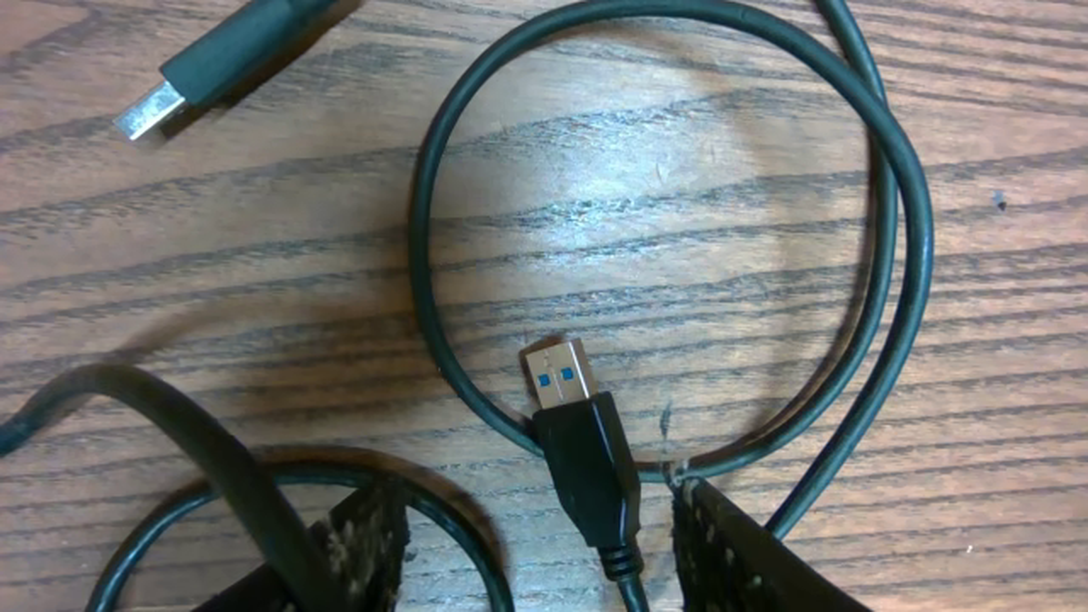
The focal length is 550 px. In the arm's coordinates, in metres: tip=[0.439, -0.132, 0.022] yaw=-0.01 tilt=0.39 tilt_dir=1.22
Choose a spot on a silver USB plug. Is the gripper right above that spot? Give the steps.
Silver USB plug: pixel (561, 373)
Spot straight below the gripper: (526, 452)
Error right in the image ≈ 0.007 m
Error up in the image ≈ 0.018 m
Image right, in the arm's axes = (cos(yaw), sin(yaw)) = (cos(-0.01), sin(-0.01)) = (1.000, -0.010)
Image up, in the arm's axes = (-sin(yaw), cos(yaw)) = (0.010, 1.000)
Move = error right × image right + error up × image up = 0.007 × (1.000, -0.010) + 0.018 × (0.010, 1.000) = (0.007, 0.018) m
New position = tip + move = (0.439, -0.132) + (0.007, 0.018) = (0.446, -0.114) m
Length of the move = √(0.007² + 0.018²) = 0.019 m
Lined up (within 0.02 m)? 0.019 < 0.02, so yes
